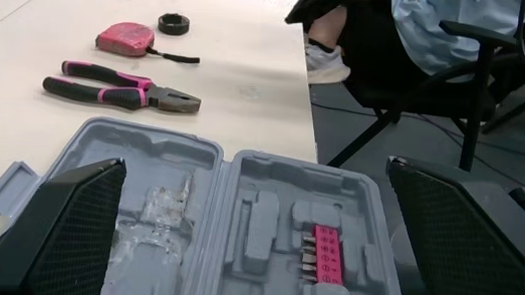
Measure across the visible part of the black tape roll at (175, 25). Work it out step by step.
Real size ~ 3.9 cm
Endpoints: (159, 25), (189, 25)
Size in pixels = 189 - 159 = 30 px
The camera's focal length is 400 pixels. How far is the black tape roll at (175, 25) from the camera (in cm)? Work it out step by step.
Depth = focal length * real size / size in pixels = 400 * 3.9 / 30 = 52.0 cm
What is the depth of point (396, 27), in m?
1.087
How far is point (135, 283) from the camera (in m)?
0.235
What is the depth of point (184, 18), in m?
0.547
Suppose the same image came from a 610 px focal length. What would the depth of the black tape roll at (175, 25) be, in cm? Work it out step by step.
Depth = focal length * real size / size in pixels = 610 * 3.9 / 30 = 79.3 cm
